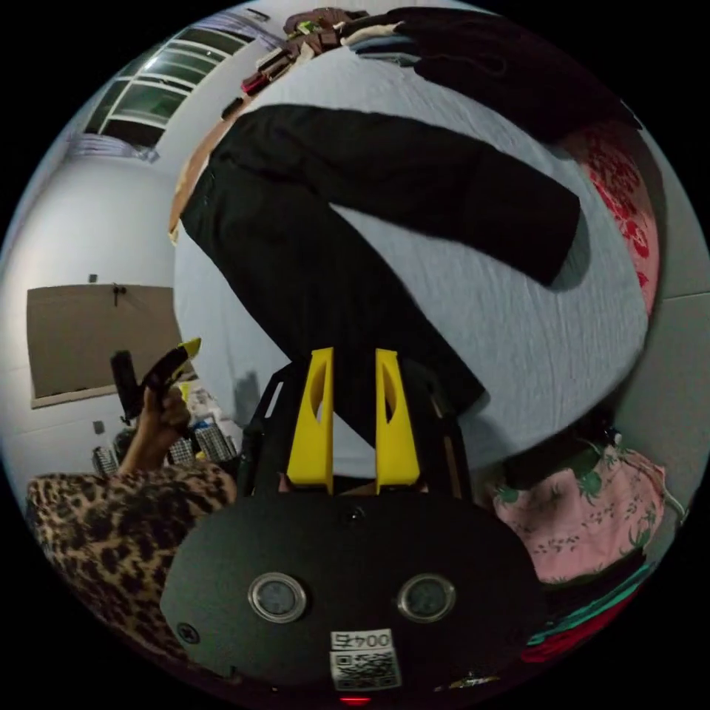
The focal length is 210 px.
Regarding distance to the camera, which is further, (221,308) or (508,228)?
(221,308)

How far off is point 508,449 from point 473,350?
0.130 metres

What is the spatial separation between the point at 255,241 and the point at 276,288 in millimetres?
124

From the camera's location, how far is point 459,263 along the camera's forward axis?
0.656 ft

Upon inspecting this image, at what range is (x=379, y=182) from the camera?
0.718ft

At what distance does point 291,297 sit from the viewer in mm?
299

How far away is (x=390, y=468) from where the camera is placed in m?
0.063

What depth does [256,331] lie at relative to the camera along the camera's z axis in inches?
13.61

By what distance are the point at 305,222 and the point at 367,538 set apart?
364mm

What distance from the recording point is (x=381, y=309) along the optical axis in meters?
0.245

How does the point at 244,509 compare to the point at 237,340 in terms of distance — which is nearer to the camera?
the point at 244,509

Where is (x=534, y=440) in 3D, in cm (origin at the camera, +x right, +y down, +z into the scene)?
(21.1, 9.4, 18.3)

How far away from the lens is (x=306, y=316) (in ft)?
0.949

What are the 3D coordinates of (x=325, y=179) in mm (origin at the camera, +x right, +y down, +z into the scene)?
(-51, -286, 251)

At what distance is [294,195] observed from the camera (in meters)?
0.284

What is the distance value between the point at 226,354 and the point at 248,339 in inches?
4.01

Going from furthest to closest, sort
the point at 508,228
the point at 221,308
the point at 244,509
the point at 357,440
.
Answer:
the point at 221,308 > the point at 357,440 > the point at 508,228 > the point at 244,509

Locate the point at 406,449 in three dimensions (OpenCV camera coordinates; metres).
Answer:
(0.017, 0.031, 0.069)

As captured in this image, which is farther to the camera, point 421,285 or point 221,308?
point 221,308

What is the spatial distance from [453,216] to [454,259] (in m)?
0.057

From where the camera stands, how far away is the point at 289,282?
0.298m

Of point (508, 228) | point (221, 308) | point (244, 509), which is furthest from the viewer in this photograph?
point (221, 308)

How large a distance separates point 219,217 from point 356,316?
0.490 m
